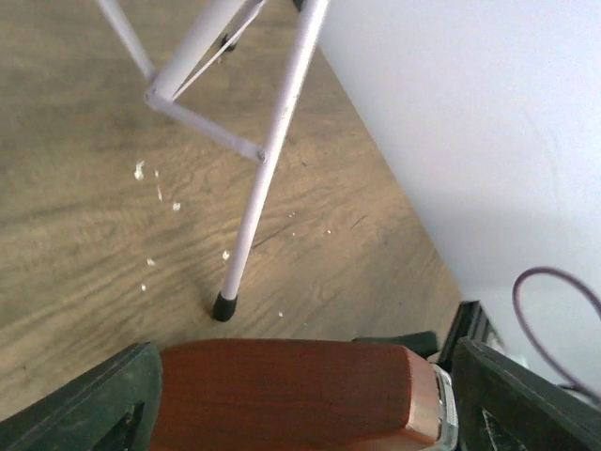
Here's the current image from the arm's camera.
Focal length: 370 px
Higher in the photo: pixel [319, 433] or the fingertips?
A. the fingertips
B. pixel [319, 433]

A

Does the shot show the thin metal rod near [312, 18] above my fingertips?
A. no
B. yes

B

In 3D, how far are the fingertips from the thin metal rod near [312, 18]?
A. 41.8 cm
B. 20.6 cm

B

